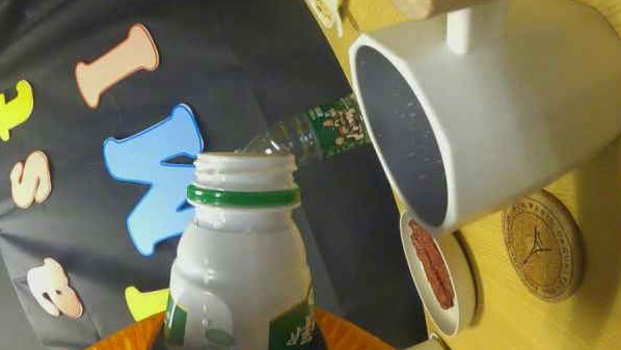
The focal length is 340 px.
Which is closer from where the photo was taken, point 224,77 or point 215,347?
point 215,347

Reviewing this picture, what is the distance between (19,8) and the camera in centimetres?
60.1

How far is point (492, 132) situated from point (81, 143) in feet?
2.985

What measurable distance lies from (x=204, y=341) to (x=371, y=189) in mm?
616

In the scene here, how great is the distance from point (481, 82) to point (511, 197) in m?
0.039

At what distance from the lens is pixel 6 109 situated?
733 millimetres

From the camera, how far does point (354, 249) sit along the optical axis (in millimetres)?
685

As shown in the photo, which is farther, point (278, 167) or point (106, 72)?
point (106, 72)

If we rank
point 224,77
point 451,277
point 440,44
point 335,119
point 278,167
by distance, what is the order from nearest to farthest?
1. point 440,44
2. point 278,167
3. point 451,277
4. point 335,119
5. point 224,77

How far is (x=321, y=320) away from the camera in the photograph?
0.121 meters

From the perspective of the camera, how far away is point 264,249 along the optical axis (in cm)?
9.5

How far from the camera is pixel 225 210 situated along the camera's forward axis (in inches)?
3.67

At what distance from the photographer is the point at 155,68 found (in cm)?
71.8

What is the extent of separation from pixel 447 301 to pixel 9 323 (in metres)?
1.536

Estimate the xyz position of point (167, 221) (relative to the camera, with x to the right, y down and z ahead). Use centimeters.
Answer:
(-32.0, 12.3, 71.8)

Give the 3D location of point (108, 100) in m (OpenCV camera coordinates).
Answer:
(-0.496, -0.220, 0.725)

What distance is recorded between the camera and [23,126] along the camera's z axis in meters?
0.735

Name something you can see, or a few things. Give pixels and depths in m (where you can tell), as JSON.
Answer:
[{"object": "white wood-handled cup", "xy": [504, 111], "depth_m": 0.076}, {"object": "round cork coaster", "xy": [542, 245]}]
